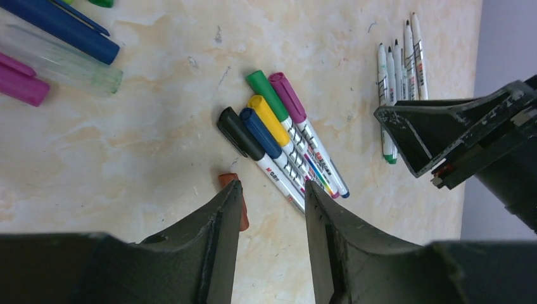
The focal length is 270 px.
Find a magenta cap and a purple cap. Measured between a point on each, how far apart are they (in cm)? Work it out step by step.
Magenta cap: pixel (21, 85), depth ≈ 10.6 cm
Purple cap: pixel (278, 82), depth ≈ 19.2 cm
Offset across the image ≈ 10.5 cm
Depth offset = 19.2 - 10.6 = 8.6 cm
Total distance = √(offset across the image² + depth offset²) = √(10.5² + 8.6²) = 13.6 cm
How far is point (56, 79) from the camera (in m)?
0.12
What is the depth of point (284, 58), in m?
0.21
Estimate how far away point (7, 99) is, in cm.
11.0
